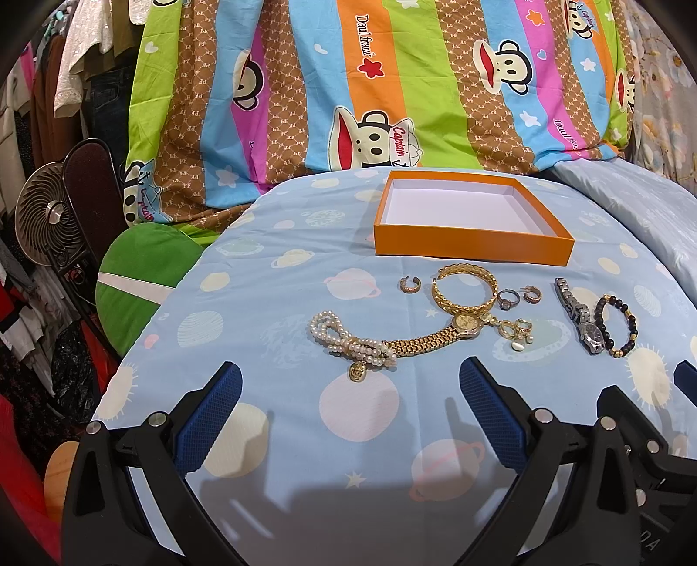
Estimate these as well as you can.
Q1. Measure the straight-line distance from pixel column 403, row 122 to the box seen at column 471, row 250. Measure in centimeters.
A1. It comes to 46.1 centimeters.

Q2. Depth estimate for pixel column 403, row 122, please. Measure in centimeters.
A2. Close to 53.6 centimeters.

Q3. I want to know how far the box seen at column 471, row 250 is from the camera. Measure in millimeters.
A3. 229 millimeters.

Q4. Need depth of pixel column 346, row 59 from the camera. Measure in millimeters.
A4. Looks like 488 millimeters.

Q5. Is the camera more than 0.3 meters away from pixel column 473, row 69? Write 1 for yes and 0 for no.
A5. 1

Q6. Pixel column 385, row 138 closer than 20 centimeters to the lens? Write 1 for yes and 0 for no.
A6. 0

